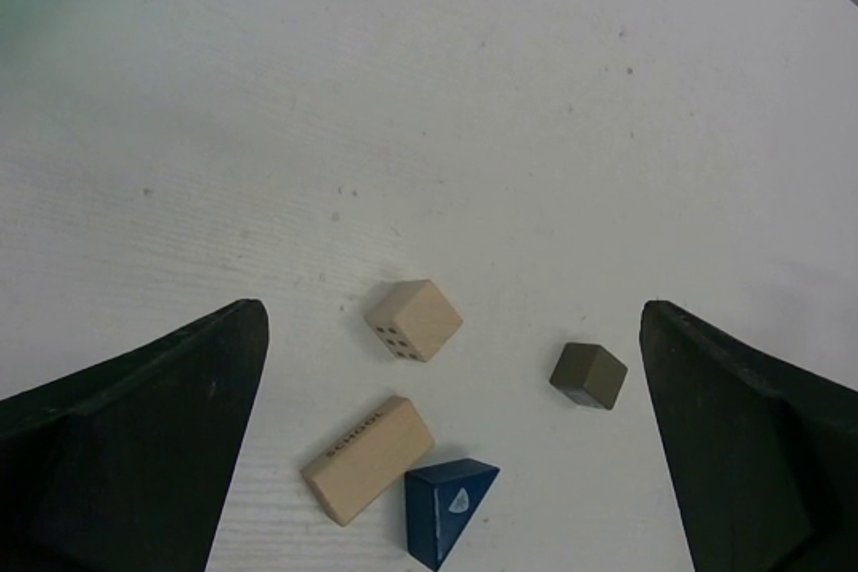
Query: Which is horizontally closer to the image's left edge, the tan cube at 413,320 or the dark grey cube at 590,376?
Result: the tan cube
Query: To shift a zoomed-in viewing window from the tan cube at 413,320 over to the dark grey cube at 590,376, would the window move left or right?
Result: right
